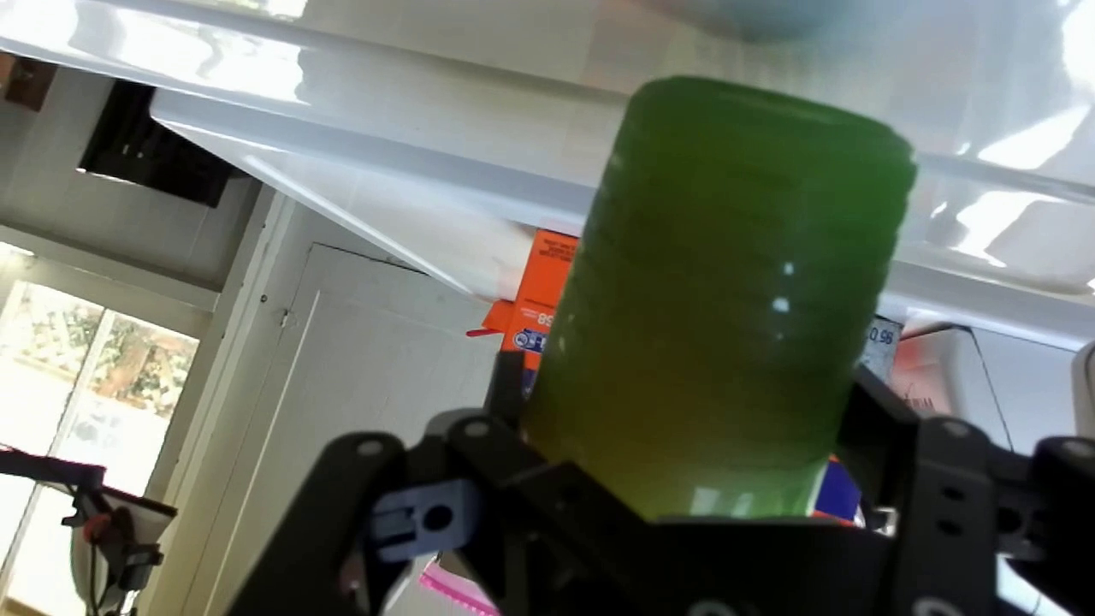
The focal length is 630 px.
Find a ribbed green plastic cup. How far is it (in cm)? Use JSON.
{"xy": [739, 238], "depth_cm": 11.7}
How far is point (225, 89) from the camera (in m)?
0.305
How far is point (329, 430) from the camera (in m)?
1.410
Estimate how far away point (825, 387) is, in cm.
12.8
